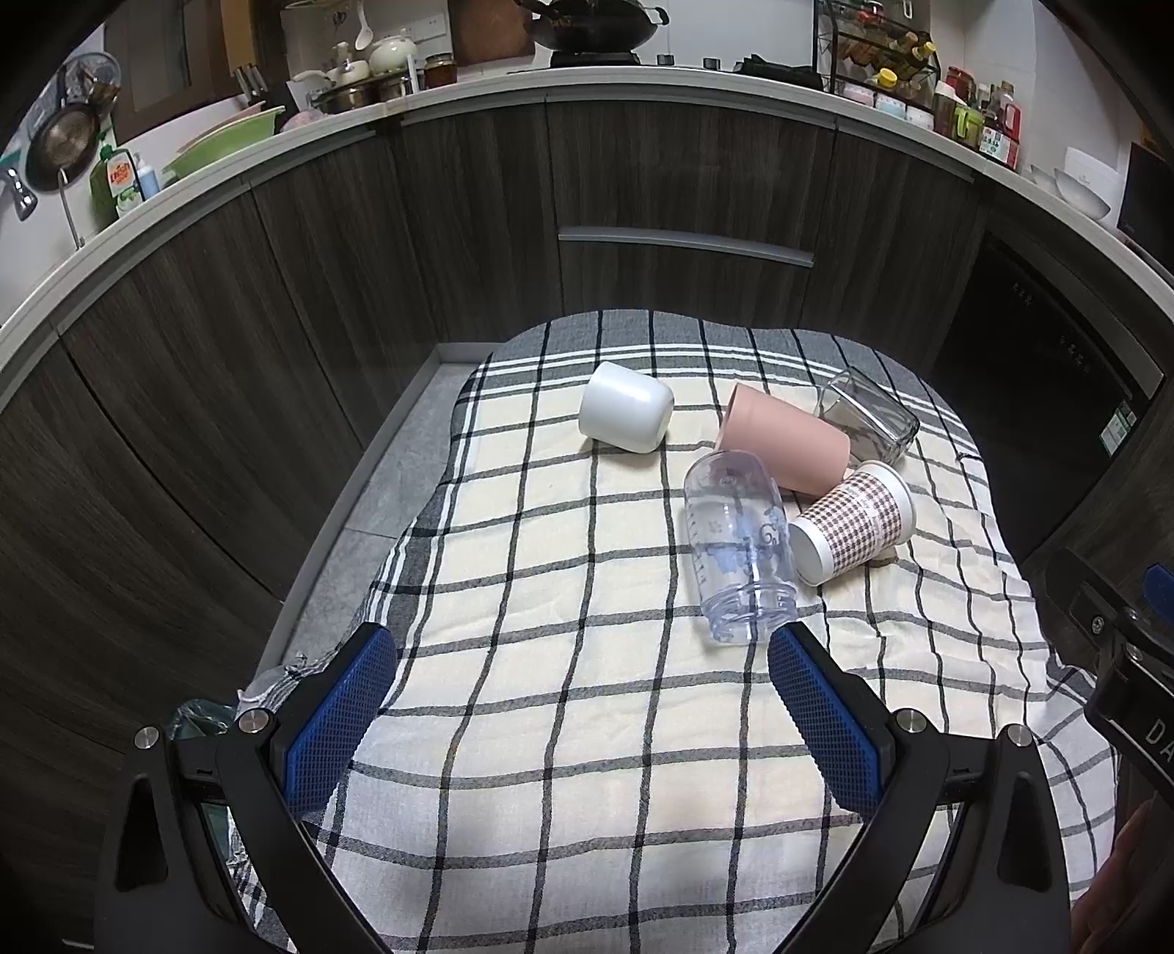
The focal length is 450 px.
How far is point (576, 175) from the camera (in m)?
0.787
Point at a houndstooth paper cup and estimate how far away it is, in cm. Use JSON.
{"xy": [866, 514], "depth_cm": 27.2}
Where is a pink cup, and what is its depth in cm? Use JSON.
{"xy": [800, 448], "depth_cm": 31.7}
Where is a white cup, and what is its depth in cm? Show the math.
Pixel: (625, 409)
Edge pixels: (583, 394), (667, 423)
Apparent size = sqrt((667 - 583)**2 + (423 - 394)**2) = 89 px
Real size ~ 7.1 cm
Distance = focal length * real size / apparent size = 450 * 7.1 / 89 = 35.9 cm
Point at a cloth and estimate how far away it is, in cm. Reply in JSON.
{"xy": [569, 773], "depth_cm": 23.5}
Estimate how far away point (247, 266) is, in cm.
50.5
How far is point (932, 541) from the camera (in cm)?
31.8
